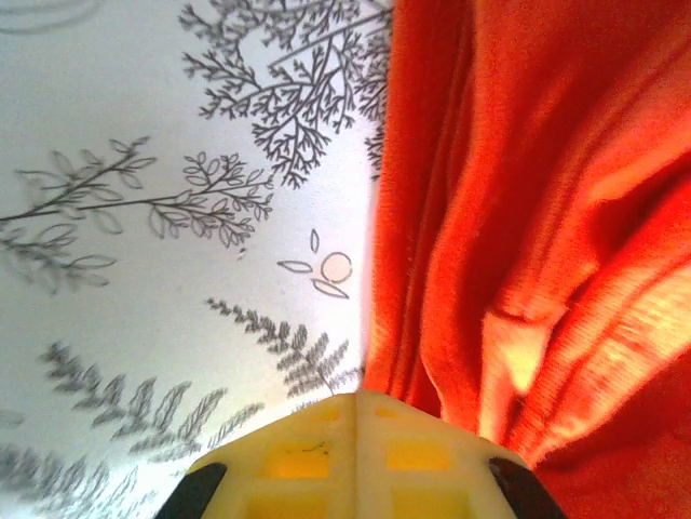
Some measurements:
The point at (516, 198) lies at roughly 92 millimeters from the camera.
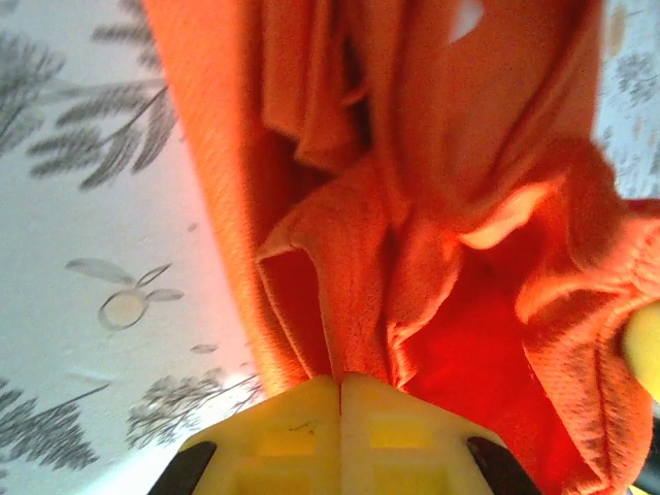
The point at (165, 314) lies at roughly 86 millimeters from the camera.
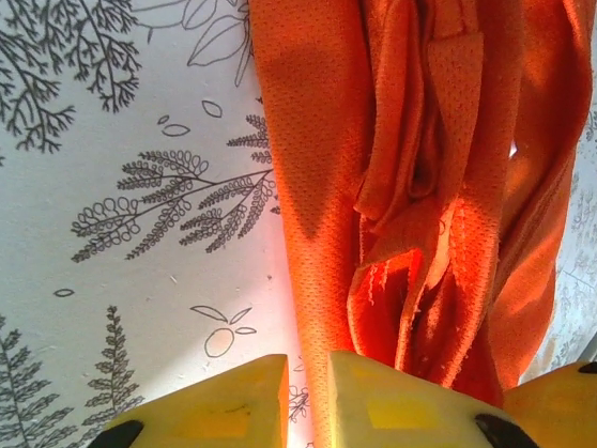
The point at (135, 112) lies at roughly 83 millimeters from the camera.
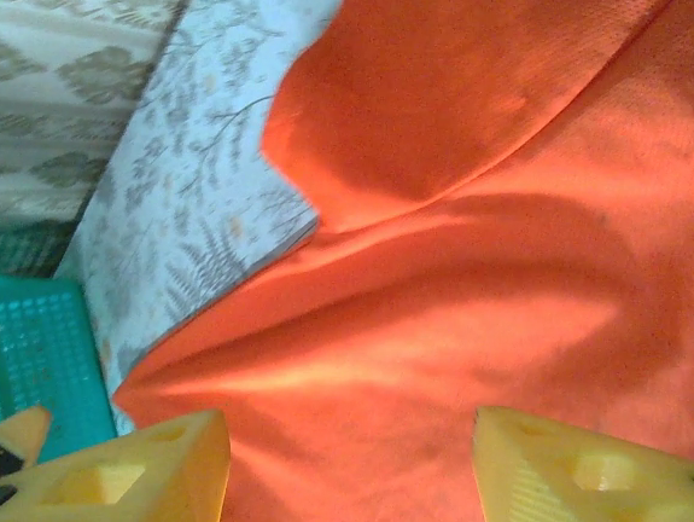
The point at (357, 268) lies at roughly 231 millimeters from the camera.
